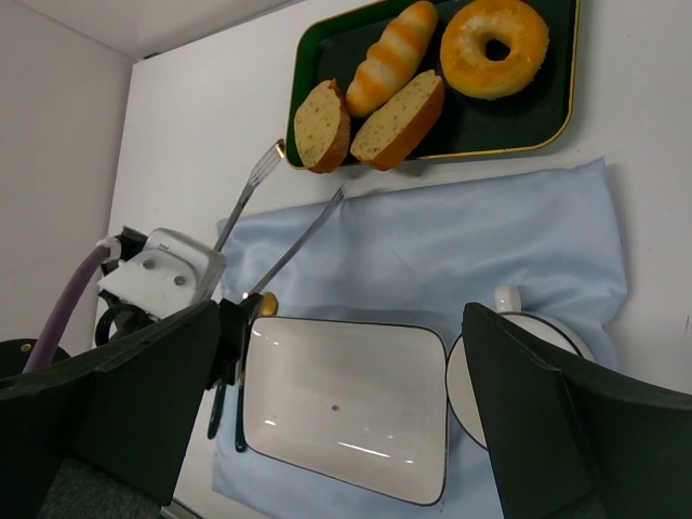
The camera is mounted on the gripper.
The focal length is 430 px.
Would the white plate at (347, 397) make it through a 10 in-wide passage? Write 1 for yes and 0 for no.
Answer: 1
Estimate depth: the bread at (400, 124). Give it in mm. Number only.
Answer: 386
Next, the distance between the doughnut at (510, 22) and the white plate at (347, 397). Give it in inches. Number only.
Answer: 14.8
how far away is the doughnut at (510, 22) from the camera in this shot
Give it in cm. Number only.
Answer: 35.0
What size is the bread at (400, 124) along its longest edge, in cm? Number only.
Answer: 10.2
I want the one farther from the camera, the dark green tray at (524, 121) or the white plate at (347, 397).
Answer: white plate
